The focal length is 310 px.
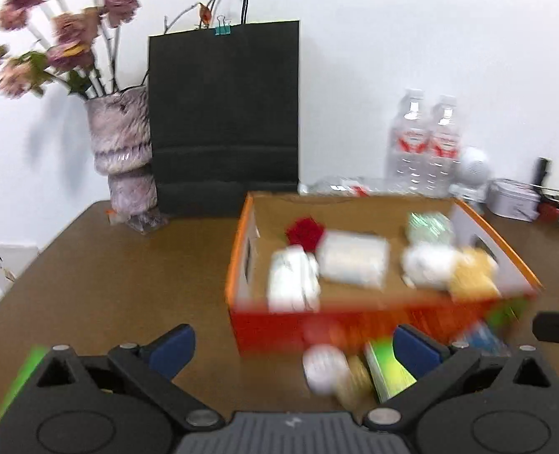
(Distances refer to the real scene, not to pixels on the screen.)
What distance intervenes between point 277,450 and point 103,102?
558mm

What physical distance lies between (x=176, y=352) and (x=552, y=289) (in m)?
0.513

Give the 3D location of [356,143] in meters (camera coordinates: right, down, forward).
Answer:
(0.148, -0.165, 0.581)

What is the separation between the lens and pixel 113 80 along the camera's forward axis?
42.7cm

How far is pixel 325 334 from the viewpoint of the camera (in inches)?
10.34

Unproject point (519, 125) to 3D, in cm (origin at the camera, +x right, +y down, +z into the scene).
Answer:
(52.4, -24.0, 50.9)

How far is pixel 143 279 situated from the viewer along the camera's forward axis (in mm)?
393

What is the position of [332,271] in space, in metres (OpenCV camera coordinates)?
(0.063, 0.053, 0.364)

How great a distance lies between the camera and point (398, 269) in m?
0.393

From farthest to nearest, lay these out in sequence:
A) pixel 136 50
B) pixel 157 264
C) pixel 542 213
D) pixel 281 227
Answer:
pixel 542 213 > pixel 136 50 > pixel 281 227 > pixel 157 264

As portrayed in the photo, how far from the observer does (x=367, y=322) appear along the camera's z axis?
0.255 m

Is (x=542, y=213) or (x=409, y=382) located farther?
(x=542, y=213)

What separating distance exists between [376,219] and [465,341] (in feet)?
0.775

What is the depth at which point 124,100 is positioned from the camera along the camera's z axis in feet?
1.492

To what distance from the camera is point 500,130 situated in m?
0.523

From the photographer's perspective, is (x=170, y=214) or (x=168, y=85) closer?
(x=168, y=85)

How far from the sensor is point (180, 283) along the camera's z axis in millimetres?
384

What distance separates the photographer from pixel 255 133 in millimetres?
474

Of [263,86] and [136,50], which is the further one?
[136,50]

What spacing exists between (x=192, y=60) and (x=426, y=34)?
0.422m

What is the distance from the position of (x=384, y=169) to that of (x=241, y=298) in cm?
44.0

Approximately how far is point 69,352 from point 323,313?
20.1 cm

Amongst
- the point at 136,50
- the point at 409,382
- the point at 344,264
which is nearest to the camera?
the point at 409,382
